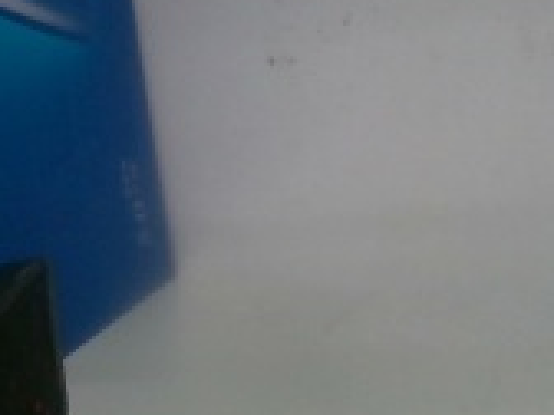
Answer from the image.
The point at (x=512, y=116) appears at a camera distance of 27 centimetres.
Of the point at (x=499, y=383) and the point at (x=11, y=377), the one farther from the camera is the point at (x=499, y=383).
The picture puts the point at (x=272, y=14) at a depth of 27 centimetres.
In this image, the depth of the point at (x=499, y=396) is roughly 28 centimetres.
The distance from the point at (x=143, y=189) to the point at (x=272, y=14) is 8 centimetres.
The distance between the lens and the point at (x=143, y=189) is 27 centimetres.
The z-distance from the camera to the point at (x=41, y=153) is 20 centimetres.
